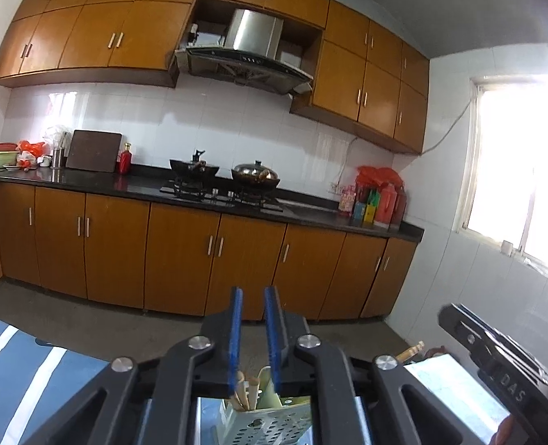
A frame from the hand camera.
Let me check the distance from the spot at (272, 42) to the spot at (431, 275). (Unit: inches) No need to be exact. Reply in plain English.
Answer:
Between the spot at (272, 42) and the spot at (431, 275), the distance is 79 in.
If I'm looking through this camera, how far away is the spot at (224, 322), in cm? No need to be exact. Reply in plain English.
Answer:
The z-distance from the camera to the spot at (224, 322) is 9 cm.
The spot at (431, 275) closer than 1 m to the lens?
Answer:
Nope
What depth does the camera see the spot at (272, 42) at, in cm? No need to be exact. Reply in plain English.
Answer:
The camera sees the spot at (272, 42) at a depth of 138 cm.
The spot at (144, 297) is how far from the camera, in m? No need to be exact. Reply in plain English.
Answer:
Seen from the camera, the spot at (144, 297) lies at a depth of 1.30 m.
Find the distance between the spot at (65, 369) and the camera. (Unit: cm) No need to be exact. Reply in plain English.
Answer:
Looking through the camera, the spot at (65, 369) is about 26 cm away.
